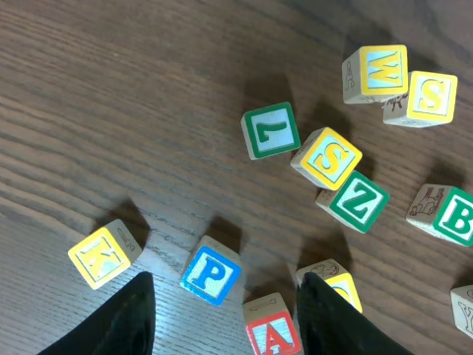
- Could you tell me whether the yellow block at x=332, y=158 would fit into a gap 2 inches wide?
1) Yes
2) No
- 1
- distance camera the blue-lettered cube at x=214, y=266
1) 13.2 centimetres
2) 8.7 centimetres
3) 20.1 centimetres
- 3
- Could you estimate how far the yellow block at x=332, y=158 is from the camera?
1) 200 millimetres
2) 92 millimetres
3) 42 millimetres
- 1
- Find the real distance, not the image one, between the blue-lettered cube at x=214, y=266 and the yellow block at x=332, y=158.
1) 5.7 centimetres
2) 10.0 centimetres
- 2
